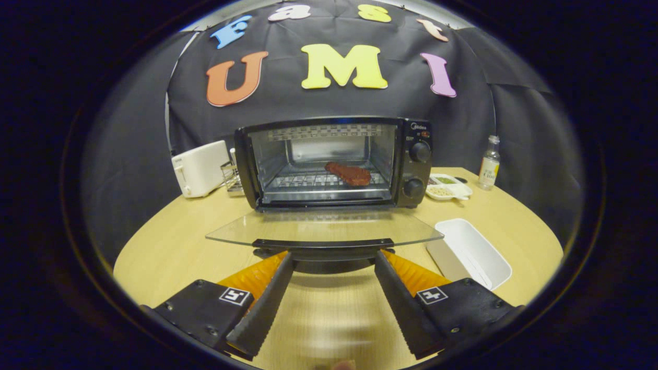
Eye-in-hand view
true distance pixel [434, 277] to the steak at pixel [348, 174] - 278 mm
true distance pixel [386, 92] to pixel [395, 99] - 51 mm
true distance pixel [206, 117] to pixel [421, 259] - 928 mm
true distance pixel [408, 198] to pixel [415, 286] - 235 mm
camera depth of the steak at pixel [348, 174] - 338 mm
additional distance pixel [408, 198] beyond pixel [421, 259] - 85 mm
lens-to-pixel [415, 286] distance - 73 mm
